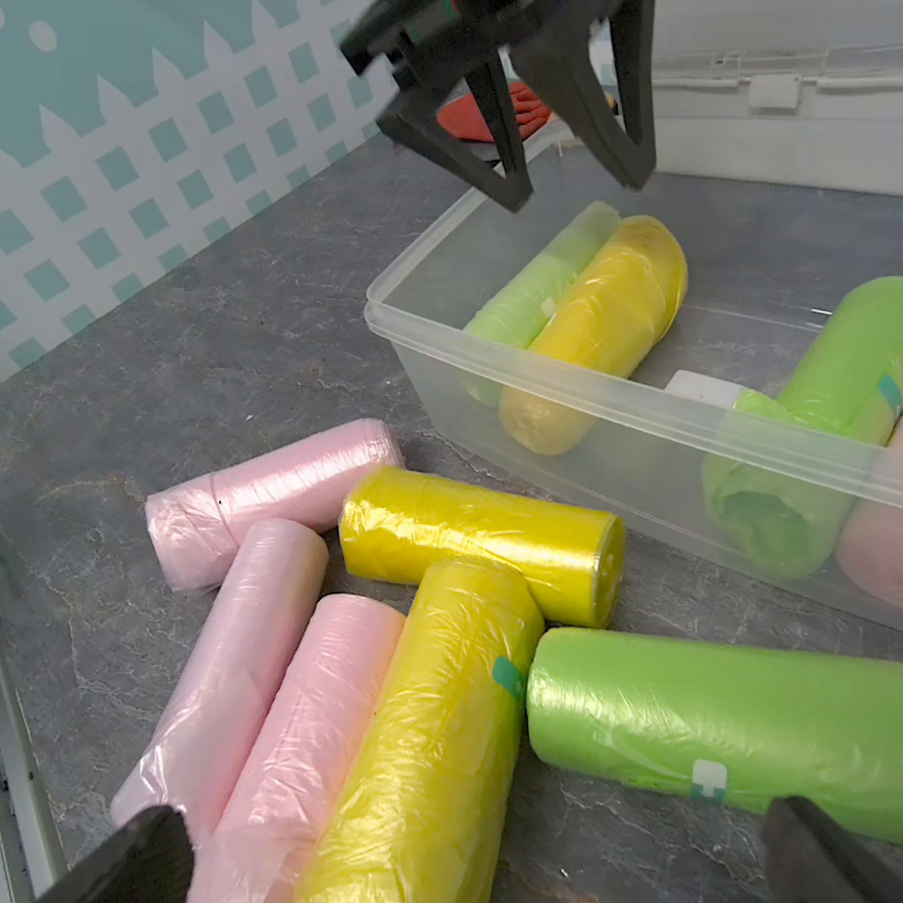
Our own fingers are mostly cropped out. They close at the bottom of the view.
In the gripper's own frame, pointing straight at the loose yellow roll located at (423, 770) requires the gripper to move down.
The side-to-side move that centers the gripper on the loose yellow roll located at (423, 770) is 1.7 centimeters to the left.
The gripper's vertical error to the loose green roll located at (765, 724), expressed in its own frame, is 5.4 centimeters down.
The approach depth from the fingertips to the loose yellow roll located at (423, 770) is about 8.0 centimeters.
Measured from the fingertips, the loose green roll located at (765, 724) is 13.5 centimeters away.
